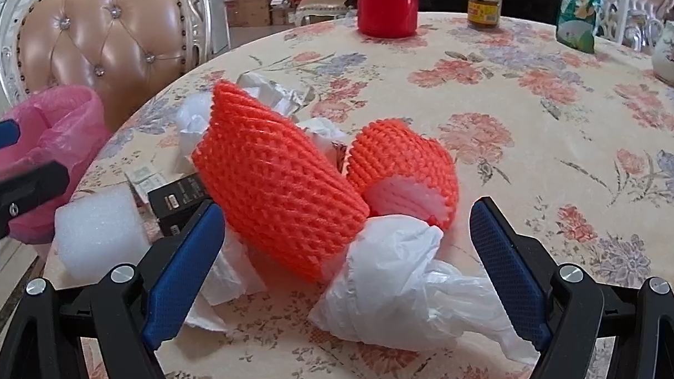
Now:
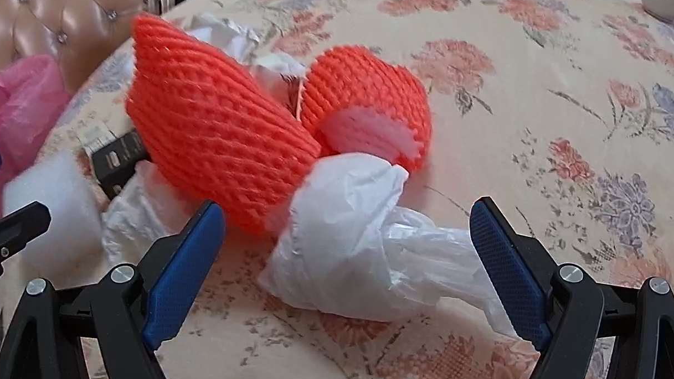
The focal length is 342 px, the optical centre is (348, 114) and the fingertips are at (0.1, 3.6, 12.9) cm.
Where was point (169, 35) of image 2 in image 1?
[249, 104]
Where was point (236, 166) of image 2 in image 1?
[302, 220]
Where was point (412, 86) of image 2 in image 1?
[443, 158]
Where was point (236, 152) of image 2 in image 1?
[303, 209]
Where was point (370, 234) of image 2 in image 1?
[414, 278]
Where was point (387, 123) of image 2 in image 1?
[423, 191]
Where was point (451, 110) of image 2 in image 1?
[473, 179]
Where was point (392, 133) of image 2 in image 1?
[427, 199]
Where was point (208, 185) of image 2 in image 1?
[275, 234]
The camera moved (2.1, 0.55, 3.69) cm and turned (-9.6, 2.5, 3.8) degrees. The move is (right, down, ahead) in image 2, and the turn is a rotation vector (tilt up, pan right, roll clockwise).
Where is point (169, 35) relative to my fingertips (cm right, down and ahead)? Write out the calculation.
Same point in image 1: (249, 104)
Lens distortion: too large to triangulate
Estimated depth ≈ 15.0 cm
Right of the camera ≈ -8.9 cm
Down from the camera ≈ -3.9 cm
Offset = (right, down, depth) − fingertips = (-8.9, -3.9, 15.0) − (0.1, 3.6, 12.9) = (-9.0, -7.5, 2.1) cm
Between the fingers? no
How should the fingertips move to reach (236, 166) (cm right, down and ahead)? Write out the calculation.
Same point in image 1: (302, 220)
Lens distortion: small
With the camera's turn undone = (302, 220) rotated by (9.6, -2.5, -3.8) degrees = (294, 163)
Shift in x = 294 − 236 = 58 px
Pixels from centre = 294 − 348 = -54 px
Depth = (focal length × move right − pixels from centre × move ahead) / shift = (342 × 2.1 − (-54) × 3.69) / 58 = (718.2 − (-199.26)) / 58 = 917.46 / 58 = 15.8 cm
Right of the camera ≈ -5.4 cm
Down from the camera ≈ 2.5 cm
Offset = (right, down, depth) − fingertips = (-5.4, 2.5, 15.8) − (0.1, 3.6, 12.9) = (-5.5, -1.1, 2.9) cm
Between the fingers? no
